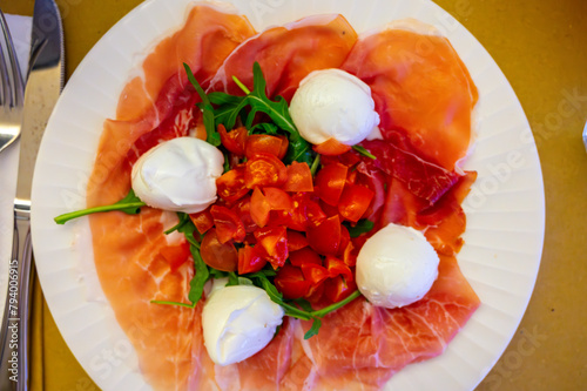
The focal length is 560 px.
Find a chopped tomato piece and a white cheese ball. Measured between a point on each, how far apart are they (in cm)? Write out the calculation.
Chopped tomato piece: at (331, 182), depth ≈ 30.0 cm
White cheese ball: at (179, 175), depth ≈ 28.4 cm
Gap in the image plane ≈ 7.8 cm
Depth gap = 30.0 − 28.4 = 1.6 cm
Straight-line distance = √(gap in the image plane² + depth gap²) = √(7.8² + 1.6²) = 8.0 cm
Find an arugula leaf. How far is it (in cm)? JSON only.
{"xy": [120, 206], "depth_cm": 29.8}
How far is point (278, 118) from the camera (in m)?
0.301
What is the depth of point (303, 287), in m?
0.300
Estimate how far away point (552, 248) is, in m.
0.337
